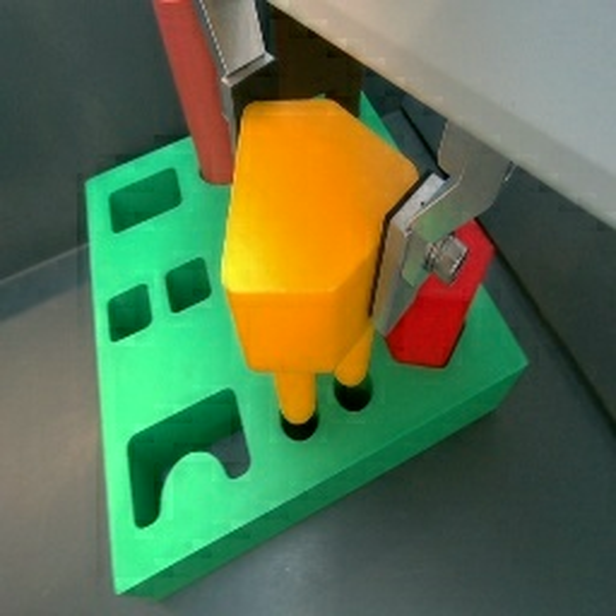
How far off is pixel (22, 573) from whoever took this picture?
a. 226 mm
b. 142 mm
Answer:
a. 226 mm
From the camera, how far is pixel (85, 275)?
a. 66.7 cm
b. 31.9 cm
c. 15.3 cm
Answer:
b. 31.9 cm
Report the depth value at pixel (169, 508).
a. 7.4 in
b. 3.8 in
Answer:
a. 7.4 in
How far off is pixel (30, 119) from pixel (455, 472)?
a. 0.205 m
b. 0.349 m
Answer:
b. 0.349 m
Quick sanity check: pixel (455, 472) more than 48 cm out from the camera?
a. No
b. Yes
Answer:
a. No
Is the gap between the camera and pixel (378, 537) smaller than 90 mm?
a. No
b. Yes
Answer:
a. No
